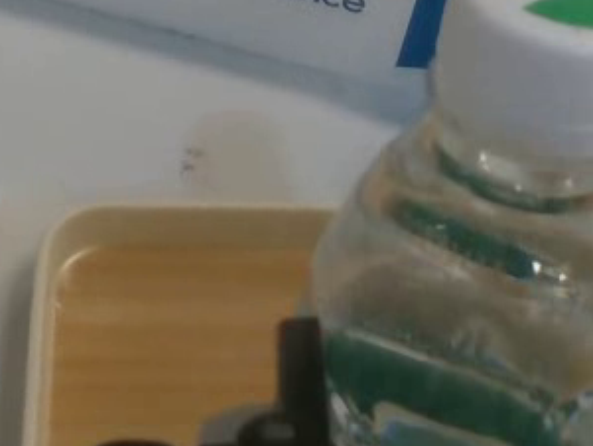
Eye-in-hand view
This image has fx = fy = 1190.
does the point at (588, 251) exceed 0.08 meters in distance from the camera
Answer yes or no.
yes
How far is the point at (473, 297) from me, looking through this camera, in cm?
Roughly 16.6 centimeters from the viewpoint.
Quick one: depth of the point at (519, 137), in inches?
I'd estimate 6.1 inches.
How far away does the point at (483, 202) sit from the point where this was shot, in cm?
The depth is 16.4 centimeters.
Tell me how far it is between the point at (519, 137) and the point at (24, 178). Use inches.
The distance is about 10.9 inches.
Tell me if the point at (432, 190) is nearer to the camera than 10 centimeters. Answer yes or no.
no
